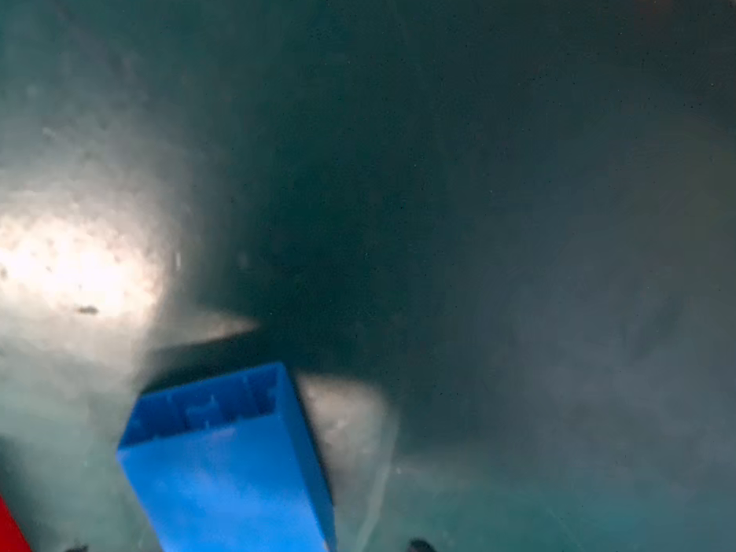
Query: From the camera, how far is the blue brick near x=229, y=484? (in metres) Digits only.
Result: 0.091
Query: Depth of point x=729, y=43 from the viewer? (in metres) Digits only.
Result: 0.094
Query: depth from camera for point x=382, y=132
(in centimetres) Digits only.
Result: 9.0
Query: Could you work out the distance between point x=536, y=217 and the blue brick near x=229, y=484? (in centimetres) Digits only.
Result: 6.8
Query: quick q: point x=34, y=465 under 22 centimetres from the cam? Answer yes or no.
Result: Yes
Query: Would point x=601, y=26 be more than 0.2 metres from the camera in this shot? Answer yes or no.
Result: No
